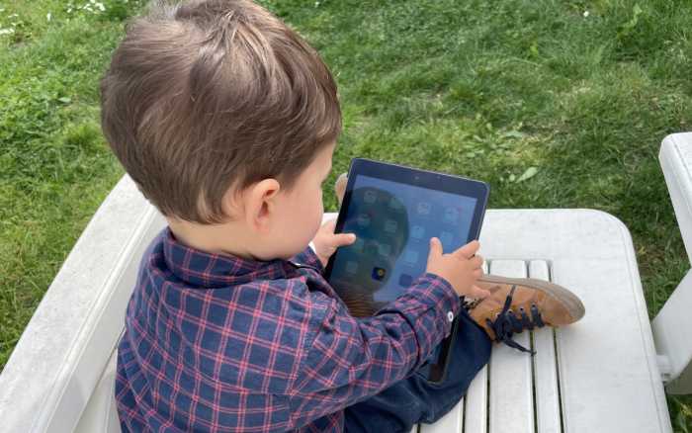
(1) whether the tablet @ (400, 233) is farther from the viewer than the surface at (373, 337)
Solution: Yes.
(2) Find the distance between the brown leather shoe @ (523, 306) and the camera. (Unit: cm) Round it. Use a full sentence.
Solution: The camera is separated from the brown leather shoe @ (523, 306) by 120cm.
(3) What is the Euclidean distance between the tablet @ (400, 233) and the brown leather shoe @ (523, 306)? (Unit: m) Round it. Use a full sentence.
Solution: The 3D distance between the tablet @ (400, 233) and the brown leather shoe @ (523, 306) comes to 0.15m.
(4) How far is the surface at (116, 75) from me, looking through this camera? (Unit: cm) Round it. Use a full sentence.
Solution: The surface at (116, 75) is at a depth of 92cm.
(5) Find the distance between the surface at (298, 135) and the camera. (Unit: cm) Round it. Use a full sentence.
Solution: The range from the camera to the surface at (298, 135) is 93cm.
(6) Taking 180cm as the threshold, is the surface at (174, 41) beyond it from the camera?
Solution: No.
